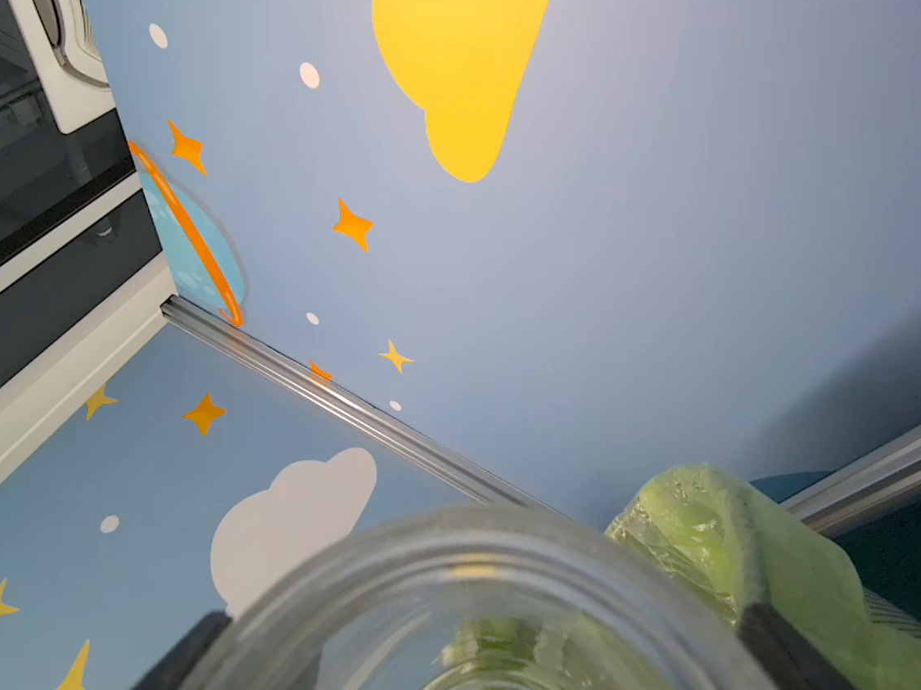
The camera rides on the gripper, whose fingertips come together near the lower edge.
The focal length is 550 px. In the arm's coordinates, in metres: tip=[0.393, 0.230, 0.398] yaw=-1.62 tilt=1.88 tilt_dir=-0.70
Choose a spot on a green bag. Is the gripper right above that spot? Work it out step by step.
Green bag: pixel (787, 577)
Spot straight below the gripper: (473, 649)
Gap right in the image ≈ 0.053 m
Gap up in the image ≈ 0.124 m
Image right, in the arm's axes = (cos(yaw), sin(yaw)) = (cos(-1.62), sin(-1.62)) = (-0.049, -0.999)
Image up, in the arm's axes = (-sin(yaw), cos(yaw)) = (0.999, -0.049)
Move = gap right × image right + gap up × image up = 0.053 × (-0.049, -0.999) + 0.124 × (0.999, -0.049) = (0.121, -0.059) m
Goal = tip + move = (0.393, 0.230) + (0.121, -0.059) = (0.514, 0.171) m
Distance to move = √(0.121² + (-0.059)²) = 0.135 m
Lined up (within 0.02 m)? 0.135 ≥ 0.02, so no
